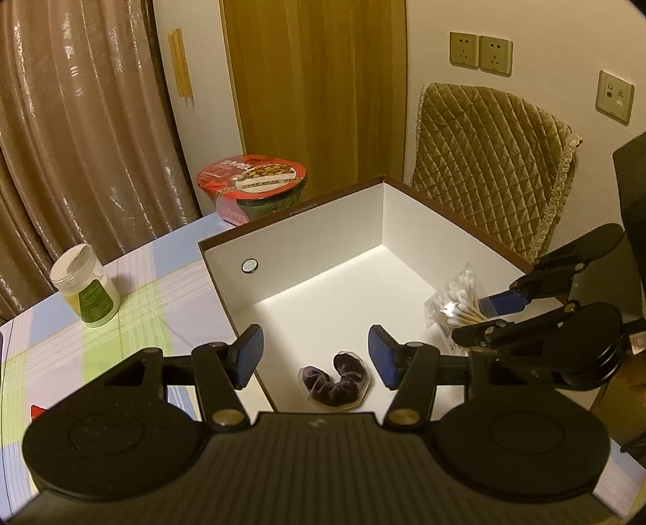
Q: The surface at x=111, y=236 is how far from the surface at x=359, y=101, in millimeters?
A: 1263 millimeters.
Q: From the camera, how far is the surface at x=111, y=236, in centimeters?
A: 121.2 centimeters.
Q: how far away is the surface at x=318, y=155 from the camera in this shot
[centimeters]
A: 67.8 centimeters.
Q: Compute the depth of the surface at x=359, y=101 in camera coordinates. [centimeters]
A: 66.4 centimeters.
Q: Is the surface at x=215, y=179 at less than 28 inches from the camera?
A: Yep.
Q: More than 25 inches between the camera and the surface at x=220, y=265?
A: Nope.
